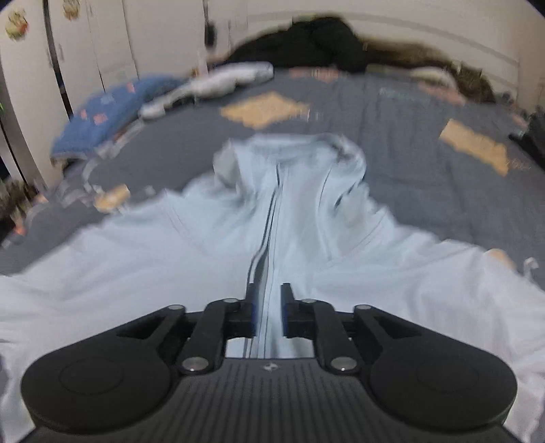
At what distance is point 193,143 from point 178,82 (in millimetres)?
794

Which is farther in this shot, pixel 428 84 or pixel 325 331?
pixel 428 84

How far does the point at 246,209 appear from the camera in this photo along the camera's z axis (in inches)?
10.77

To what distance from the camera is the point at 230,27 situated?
129.1 cm

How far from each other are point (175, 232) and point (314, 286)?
0.154 meters

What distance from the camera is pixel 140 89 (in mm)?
818

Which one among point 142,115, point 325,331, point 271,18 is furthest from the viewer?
point 271,18

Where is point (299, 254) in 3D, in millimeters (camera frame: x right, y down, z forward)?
(27, 23, 233)

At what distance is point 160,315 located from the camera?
0.086 m

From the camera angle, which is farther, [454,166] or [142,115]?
[142,115]

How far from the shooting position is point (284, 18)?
1103mm

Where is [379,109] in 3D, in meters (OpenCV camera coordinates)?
(0.281, -0.306, 0.554)

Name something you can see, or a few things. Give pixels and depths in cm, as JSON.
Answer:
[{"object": "zipper", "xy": [273, 224], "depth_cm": 26.1}, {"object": "jacket", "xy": [341, 259], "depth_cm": 22.4}]

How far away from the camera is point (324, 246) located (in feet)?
0.779

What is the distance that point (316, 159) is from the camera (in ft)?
1.096

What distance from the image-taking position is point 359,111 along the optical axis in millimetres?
540

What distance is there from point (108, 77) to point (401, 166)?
2.172 metres

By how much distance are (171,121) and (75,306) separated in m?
0.512
